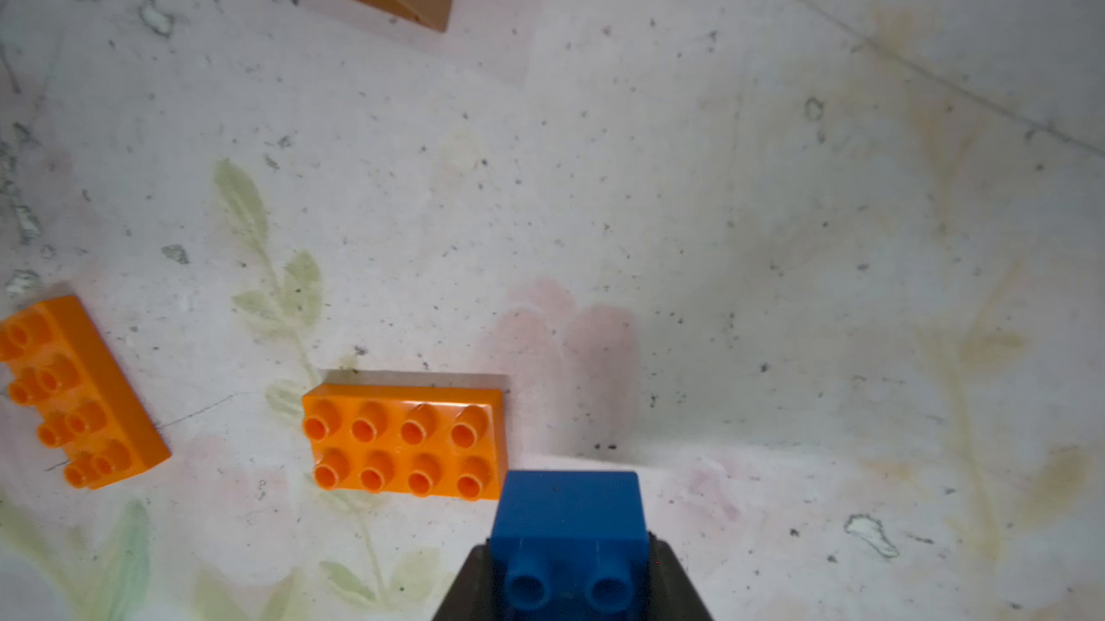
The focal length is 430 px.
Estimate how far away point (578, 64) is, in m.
0.11
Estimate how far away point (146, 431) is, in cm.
15.9
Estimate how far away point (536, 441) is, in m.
0.14
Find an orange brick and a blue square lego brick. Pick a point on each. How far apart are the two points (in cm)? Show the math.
Orange brick: pixel (420, 441), depth: about 12.8 cm
Blue square lego brick: pixel (567, 540), depth: about 8.4 cm
Difference in the image plane: about 4.4 cm
Depth difference = 12.8 - 8.4 = 4.4 cm
Distance = sqrt(difference in the image plane^2 + depth difference^2) = sqrt(4.4^2 + 4.4^2) = 6.2 cm
